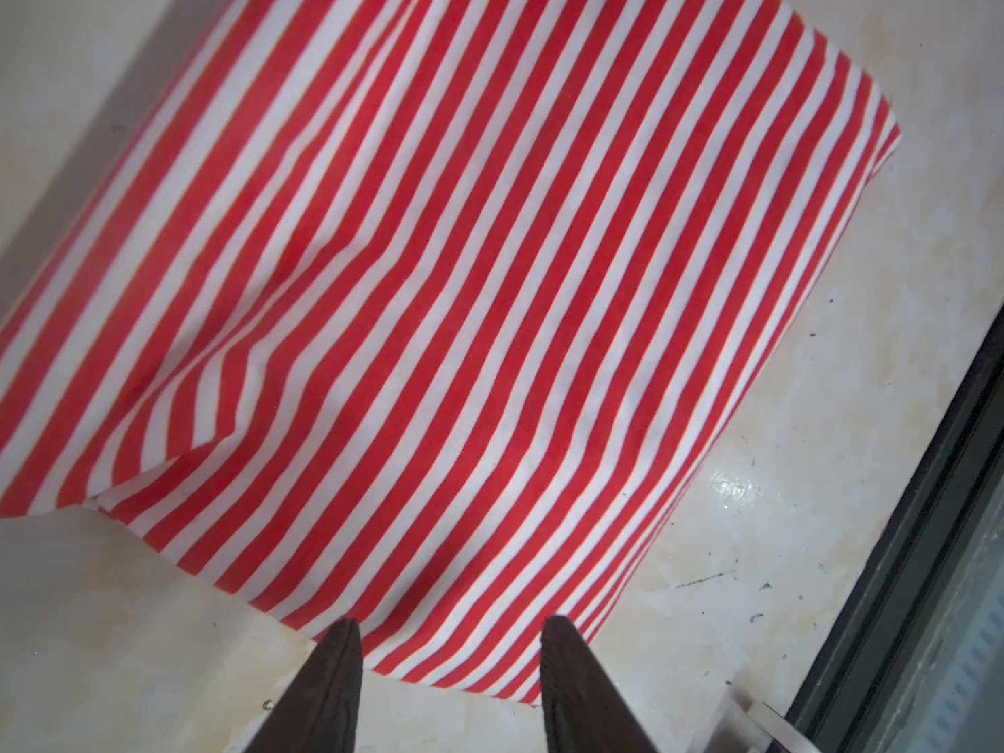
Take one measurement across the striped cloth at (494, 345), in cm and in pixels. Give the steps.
Real size ≈ 19.4 cm
Edge pixels: (144, 127), (694, 469)
Apparent size = √((694 − 144)² + (469 − 127)²) = 648 px
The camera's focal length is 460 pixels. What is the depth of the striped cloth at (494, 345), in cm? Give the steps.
Depth = focal length × real size / apparent size = 460 × 19.4 / 648 = 13.8 cm
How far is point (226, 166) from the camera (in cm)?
11.0
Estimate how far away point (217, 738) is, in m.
0.148
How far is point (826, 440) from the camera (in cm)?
21.7
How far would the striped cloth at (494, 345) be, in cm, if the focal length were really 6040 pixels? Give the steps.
Depth = focal length × real size / apparent size = 6040 × 19.4 / 648 = 180.8 cm
